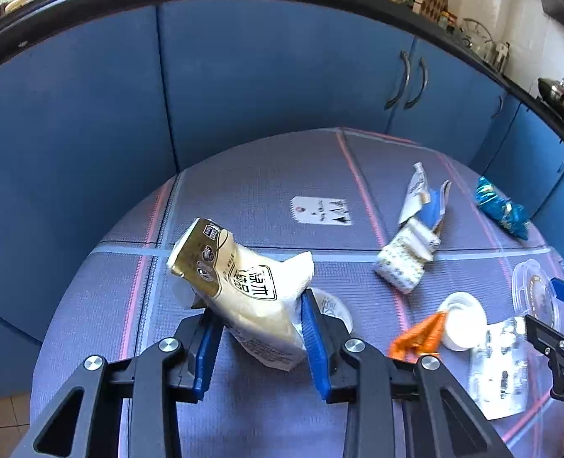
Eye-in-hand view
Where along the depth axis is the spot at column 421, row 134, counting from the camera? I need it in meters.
0.509
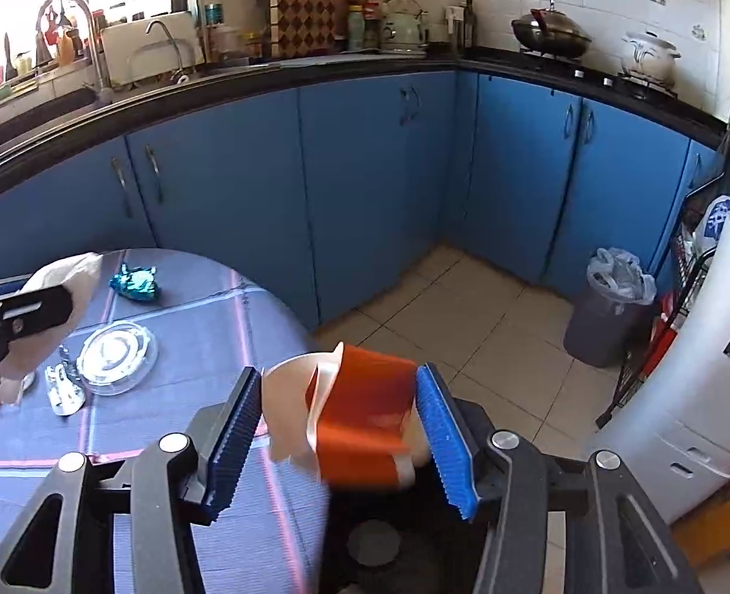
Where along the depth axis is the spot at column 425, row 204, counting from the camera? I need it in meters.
1.273
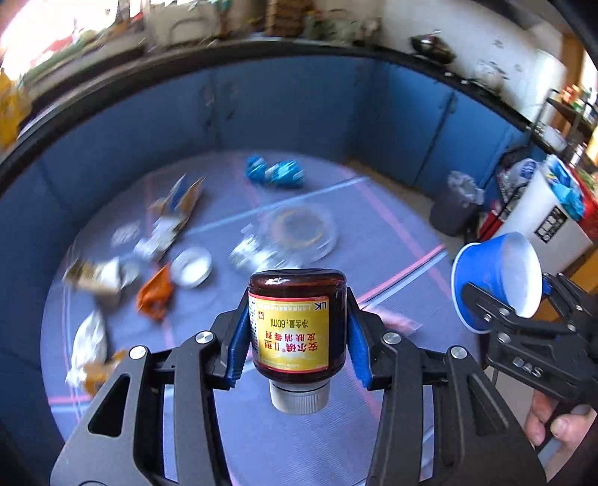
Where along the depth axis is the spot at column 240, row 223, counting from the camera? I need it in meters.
0.283
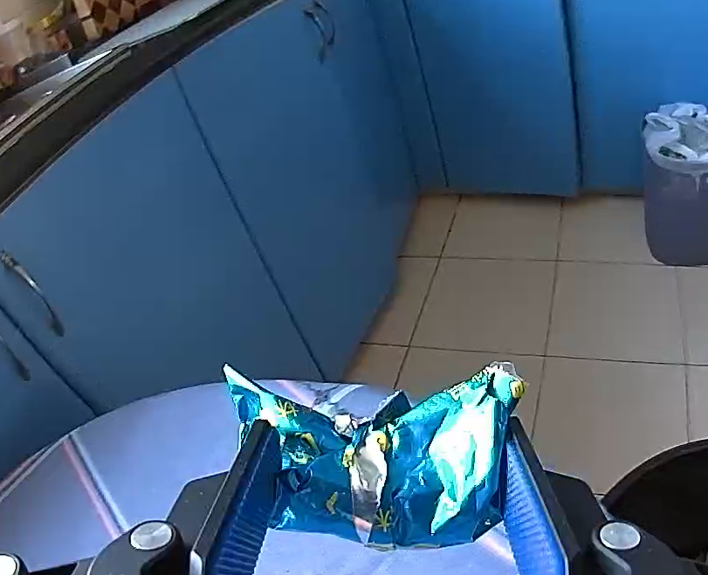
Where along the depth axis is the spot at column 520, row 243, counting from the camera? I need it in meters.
1.329
